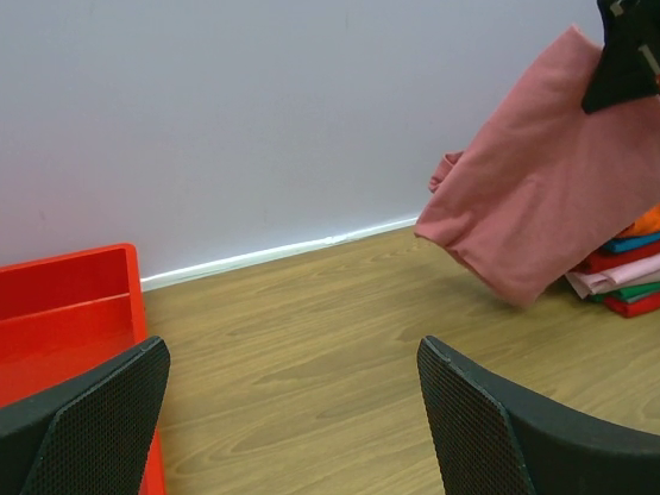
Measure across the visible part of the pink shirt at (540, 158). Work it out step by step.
Real size: about 19.0 cm
Opposite edges: (494, 114), (619, 232)
Apparent size = sqrt((619 - 494)^2 + (232 - 114)^2) = 172 px
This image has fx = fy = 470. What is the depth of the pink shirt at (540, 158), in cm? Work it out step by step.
Depth = focal length * real size / apparent size = 470 * 19.0 / 172 = 51.9 cm
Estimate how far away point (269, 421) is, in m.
0.500
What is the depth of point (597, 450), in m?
0.061
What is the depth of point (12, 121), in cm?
54.1
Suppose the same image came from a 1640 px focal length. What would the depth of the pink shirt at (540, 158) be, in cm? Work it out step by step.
Depth = focal length * real size / apparent size = 1640 * 19.0 / 172 = 181.2 cm
